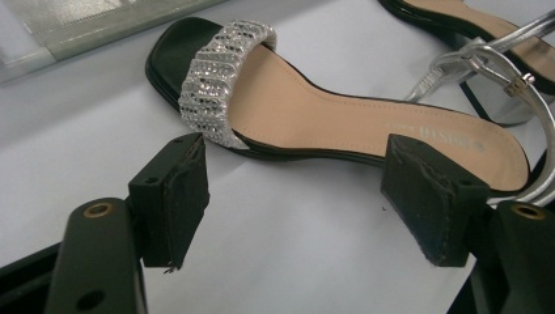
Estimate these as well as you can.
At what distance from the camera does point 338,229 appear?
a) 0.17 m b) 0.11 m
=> a
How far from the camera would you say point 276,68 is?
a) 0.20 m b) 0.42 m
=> a
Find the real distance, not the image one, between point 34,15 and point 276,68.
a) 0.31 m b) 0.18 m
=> b
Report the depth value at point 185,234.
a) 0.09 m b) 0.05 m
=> a
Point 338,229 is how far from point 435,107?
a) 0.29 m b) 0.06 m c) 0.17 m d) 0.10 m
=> d
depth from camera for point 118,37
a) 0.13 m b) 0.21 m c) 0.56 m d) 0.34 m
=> b
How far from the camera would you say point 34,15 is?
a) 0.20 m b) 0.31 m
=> a
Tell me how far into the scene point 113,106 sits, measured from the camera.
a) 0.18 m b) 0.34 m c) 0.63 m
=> a
